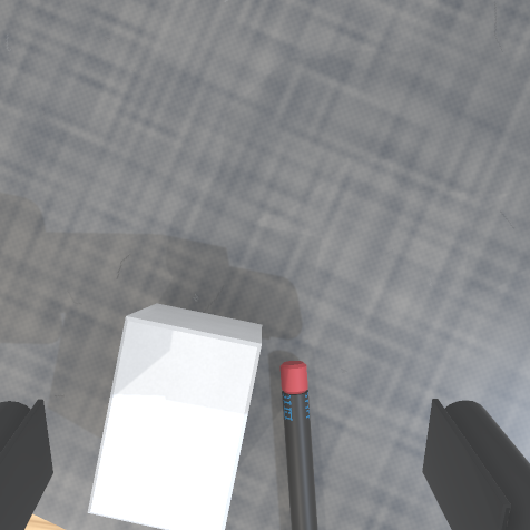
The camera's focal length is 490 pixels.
How far forward of the tool tip is the block at x=176, y=419, along the tool axis? Report lengths in mm. Return JSON.
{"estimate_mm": 17}
What's the remaining forward stroke to the point at x=107, y=266? Report lengths in mm. Return JSON.
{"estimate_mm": 68}
The block at x=176, y=419 sits on which side of the fingers, left or right? Return JSON.
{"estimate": "left"}
How far off are the gripper fingertips from the pen at x=298, y=445? Report lengths in mm. Return JSON.
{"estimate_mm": 55}
What two moves in the plane perpendicular to the gripper's axis would put the TCP in line with the point at x=107, y=266? Report lengths in mm. Return JSON. Use signs: + is left and down.
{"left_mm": 45, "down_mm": -18}
